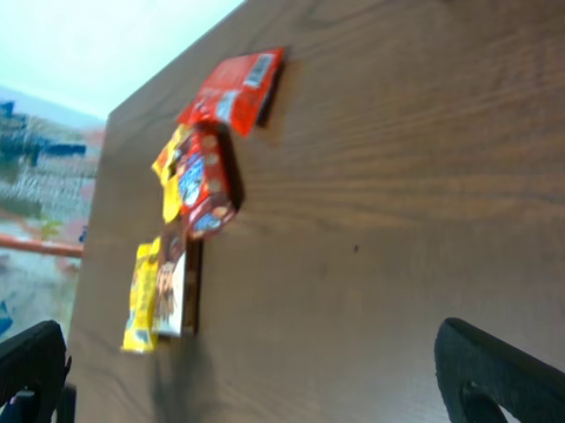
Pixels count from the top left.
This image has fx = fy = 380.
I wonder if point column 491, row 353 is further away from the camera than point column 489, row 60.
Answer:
no
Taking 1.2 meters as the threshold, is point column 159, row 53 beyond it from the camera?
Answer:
no
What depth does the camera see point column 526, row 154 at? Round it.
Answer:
0.25 meters
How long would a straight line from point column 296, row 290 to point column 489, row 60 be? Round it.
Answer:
0.24 meters
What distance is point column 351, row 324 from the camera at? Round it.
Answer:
0.32 meters
